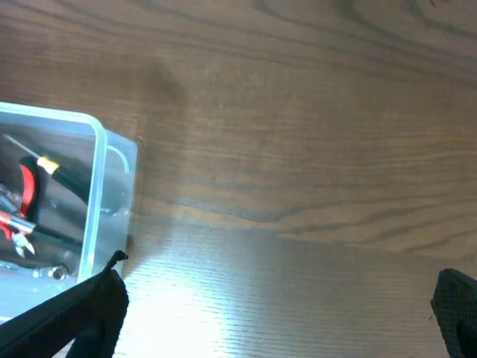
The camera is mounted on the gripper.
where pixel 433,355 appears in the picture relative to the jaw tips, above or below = Below
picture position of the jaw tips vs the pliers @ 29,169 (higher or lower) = Lower
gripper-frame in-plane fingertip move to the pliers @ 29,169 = Left by 27 cm and down by 6 cm
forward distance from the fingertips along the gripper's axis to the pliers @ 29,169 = 24 cm
